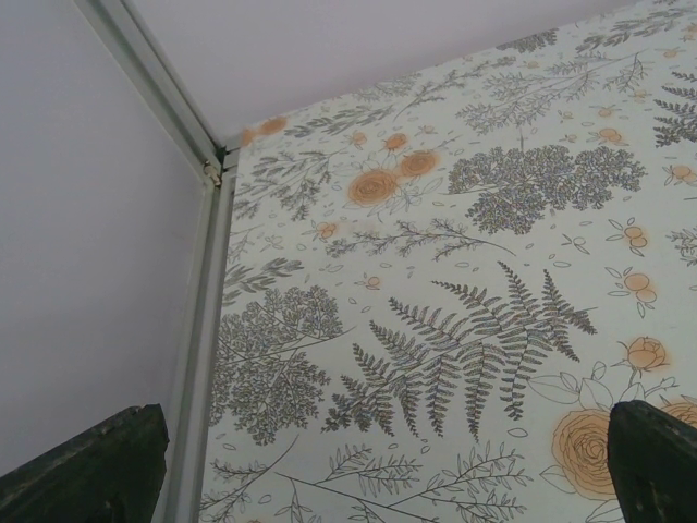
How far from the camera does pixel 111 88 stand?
399 millimetres

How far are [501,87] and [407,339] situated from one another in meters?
0.25

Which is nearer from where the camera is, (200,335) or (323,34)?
(200,335)

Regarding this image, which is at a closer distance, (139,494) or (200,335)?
(139,494)

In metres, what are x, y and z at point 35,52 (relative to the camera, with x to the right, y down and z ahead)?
(-0.208, -0.139, 0.322)

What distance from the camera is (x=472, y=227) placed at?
1.033ft

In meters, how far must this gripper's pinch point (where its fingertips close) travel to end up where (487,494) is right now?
0.15

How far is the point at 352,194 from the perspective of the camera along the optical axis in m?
0.37

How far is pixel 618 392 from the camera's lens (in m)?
0.22

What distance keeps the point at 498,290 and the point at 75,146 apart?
0.30 meters

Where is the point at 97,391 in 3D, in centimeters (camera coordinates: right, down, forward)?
(-15.1, 7.9, 29.2)

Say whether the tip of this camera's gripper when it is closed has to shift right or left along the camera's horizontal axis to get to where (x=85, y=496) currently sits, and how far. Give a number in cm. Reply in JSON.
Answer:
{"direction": "left", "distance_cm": 4.8}

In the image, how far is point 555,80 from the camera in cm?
38.7

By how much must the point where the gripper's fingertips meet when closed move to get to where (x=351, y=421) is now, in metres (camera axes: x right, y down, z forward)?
(-0.006, 0.052, 0.161)

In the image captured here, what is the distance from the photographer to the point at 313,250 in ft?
1.14

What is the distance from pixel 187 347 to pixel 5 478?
0.30 metres

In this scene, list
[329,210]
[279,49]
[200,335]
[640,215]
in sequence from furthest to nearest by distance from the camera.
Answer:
[279,49], [329,210], [200,335], [640,215]

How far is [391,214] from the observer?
346 millimetres

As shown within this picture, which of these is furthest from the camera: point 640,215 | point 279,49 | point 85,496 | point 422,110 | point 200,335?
point 279,49

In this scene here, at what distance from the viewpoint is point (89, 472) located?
2.96 inches

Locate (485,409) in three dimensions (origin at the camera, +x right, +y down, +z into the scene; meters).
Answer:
(0.070, 0.075, 0.237)

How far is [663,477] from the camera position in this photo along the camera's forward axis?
0.07 metres

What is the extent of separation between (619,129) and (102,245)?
1.233ft

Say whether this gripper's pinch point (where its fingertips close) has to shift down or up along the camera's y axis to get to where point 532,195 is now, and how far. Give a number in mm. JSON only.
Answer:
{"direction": "up", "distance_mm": 79}

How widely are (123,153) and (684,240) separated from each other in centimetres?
40.5

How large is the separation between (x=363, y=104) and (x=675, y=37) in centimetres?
27.3

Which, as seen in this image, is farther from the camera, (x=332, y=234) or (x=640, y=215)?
(x=332, y=234)
